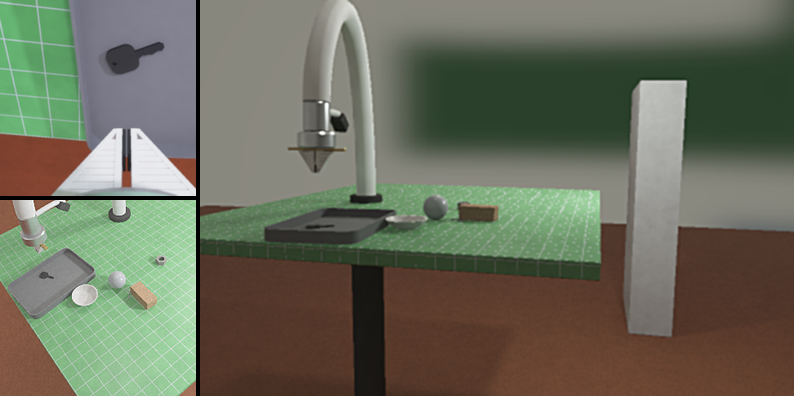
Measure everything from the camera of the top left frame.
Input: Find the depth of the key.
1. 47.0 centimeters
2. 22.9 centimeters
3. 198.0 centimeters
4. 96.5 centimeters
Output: 2. 22.9 centimeters
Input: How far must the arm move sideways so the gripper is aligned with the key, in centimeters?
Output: 0.3 centimeters to the right
